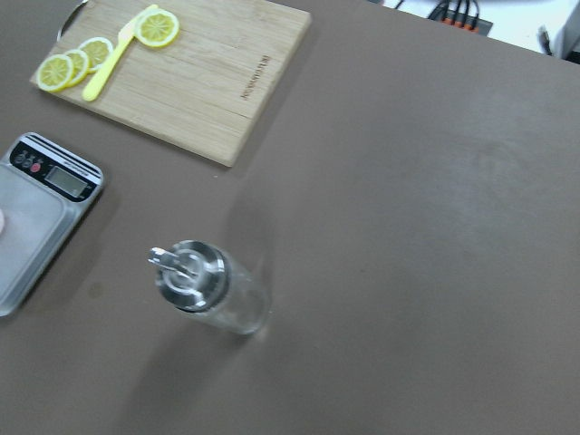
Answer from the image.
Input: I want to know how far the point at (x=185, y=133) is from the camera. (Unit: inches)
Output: 20.6in
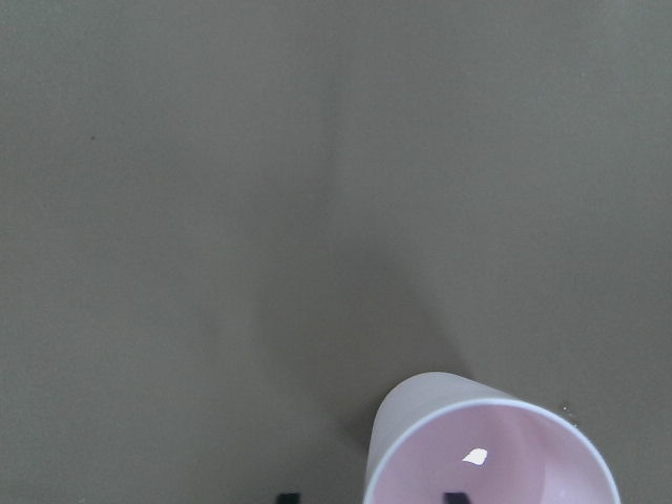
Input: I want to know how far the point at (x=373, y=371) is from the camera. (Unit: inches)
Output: 8.8in
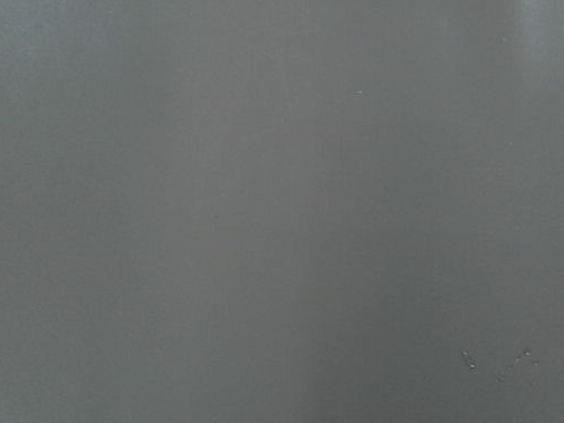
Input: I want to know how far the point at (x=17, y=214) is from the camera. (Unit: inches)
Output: 16.4in
